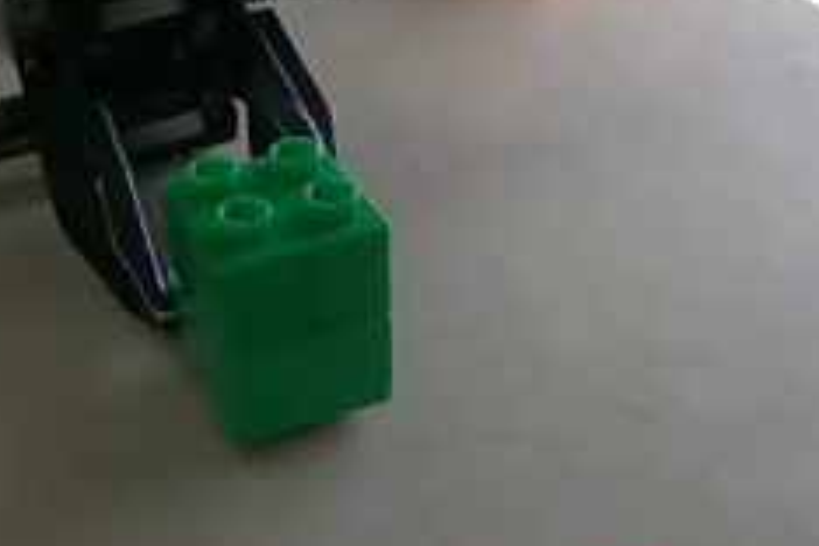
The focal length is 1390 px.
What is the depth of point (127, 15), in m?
0.293
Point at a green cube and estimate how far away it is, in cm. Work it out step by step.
Pixel: (274, 236)
Endpoints: (267, 154), (306, 428)
Size in the image = sqrt((306 - 267)^2 + (428 - 154)^2) = 277 px
True size ≈ 4.8 cm
Depth = focal length * true size / size in the image = 1390 * 4.8 / 277 = 24.1 cm
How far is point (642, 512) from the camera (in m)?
0.222
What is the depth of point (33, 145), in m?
0.310
